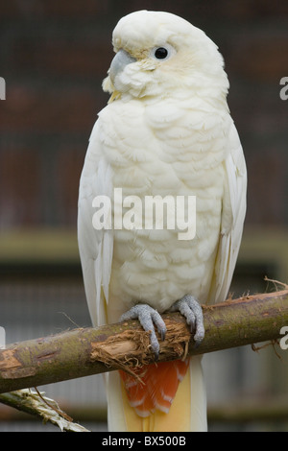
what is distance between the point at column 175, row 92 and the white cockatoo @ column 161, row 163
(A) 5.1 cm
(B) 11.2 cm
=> (A)
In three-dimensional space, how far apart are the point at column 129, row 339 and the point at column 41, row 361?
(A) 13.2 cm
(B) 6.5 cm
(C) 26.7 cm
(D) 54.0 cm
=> (B)
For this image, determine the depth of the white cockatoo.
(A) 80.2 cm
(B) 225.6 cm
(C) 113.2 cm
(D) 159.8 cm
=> (A)
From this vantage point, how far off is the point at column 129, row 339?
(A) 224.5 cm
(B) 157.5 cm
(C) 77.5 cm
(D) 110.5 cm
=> (C)
